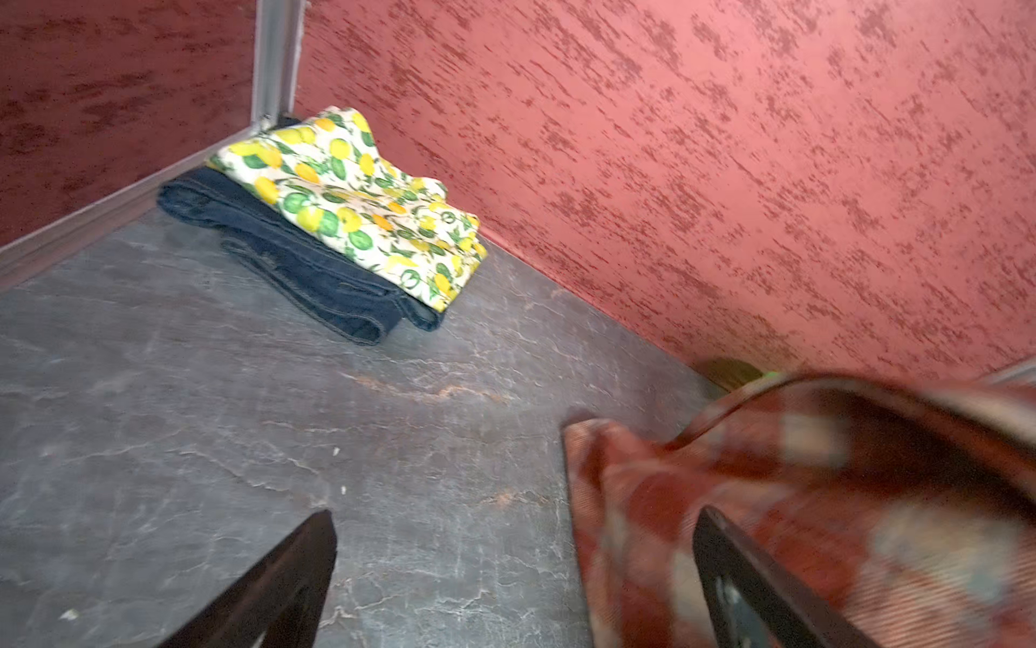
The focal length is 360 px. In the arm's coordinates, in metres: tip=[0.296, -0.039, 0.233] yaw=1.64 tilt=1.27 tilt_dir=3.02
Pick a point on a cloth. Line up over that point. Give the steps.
Cloth: pixel (314, 169)
Going straight down, the gripper lands at: (331, 627)
Offset right in the image ≈ -0.133 m
Offset up in the image ≈ 0.332 m
Image right, in the arm's axes = (cos(yaw), sin(yaw)) = (cos(1.64), sin(1.64)) = (-0.069, 0.998)
Image up, in the arm's axes = (-sin(yaw), cos(yaw)) = (-0.998, -0.069)
Move = offset right × image right + offset up × image up = -0.133 × (-0.069, 0.998) + 0.332 × (-0.998, -0.069) = (-0.322, -0.156) m
Goal = tip + move = (0.296, -0.039) + (-0.322, -0.156) = (-0.026, -0.195) m
Distance to move = √((-0.322)² + (-0.156)²) = 0.358 m
Lined up before moving (within 0.02 m)? 0.358 ≥ 0.02, so no
